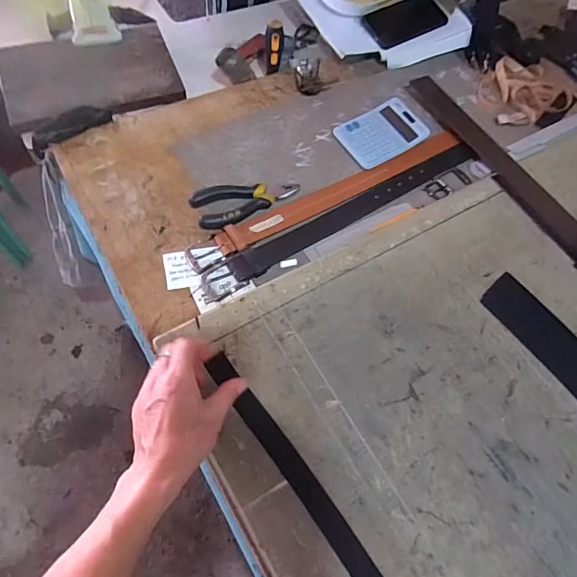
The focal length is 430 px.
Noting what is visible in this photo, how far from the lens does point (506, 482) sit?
0.460m

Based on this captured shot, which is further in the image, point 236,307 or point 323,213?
point 323,213

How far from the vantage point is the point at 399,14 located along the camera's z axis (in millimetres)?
945

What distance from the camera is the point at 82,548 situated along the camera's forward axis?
321mm

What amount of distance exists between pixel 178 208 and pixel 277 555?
0.441m

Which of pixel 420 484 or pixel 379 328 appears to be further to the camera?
pixel 379 328

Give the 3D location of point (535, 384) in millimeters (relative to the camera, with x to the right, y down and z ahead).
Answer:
(300, 117, 517)

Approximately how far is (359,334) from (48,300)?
117.5cm

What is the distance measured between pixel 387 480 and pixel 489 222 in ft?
1.314

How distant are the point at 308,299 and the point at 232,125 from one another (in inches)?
13.29

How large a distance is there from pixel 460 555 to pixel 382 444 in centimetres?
12.4

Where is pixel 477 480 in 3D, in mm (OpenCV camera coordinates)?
(204, 207, 460)

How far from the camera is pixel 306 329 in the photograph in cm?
51.9

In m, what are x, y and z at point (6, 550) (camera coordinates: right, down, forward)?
(-0.695, 0.645, 1.050)

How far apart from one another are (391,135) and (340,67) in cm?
19.5

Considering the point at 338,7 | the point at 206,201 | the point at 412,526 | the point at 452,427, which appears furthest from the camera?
the point at 338,7

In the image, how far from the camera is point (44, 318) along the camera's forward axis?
132.0 cm

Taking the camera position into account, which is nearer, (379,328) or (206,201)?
(379,328)

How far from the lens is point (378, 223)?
2.019ft

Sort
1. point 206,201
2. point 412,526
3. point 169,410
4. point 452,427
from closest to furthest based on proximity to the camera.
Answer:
point 169,410 → point 412,526 → point 452,427 → point 206,201

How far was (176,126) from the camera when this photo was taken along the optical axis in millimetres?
674

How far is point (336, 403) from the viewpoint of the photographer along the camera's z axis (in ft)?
1.574

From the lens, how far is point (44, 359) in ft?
4.184
